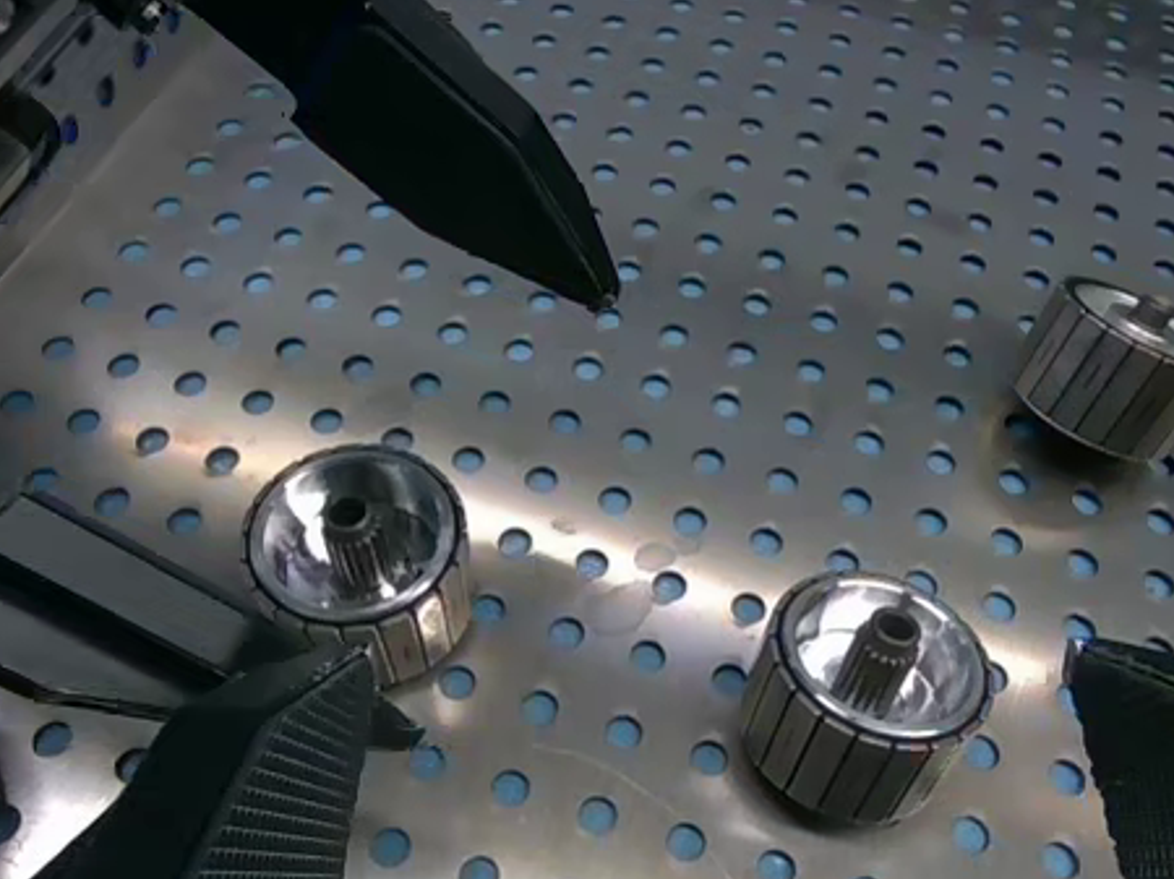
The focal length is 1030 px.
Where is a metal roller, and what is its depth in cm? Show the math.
Location: (870, 676)
Edge pixels: (789, 800), (925, 596)
Apparent span = √((925 - 789)² + (800 - 596)²) = 245 px
Real span ≈ 4.3 cm
Distance from the camera = focal length · real span / apparent span = 1030 · 4.3 / 245 = 18.1 cm
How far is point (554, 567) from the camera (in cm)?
20.7
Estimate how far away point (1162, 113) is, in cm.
31.8
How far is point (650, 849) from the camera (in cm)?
17.8
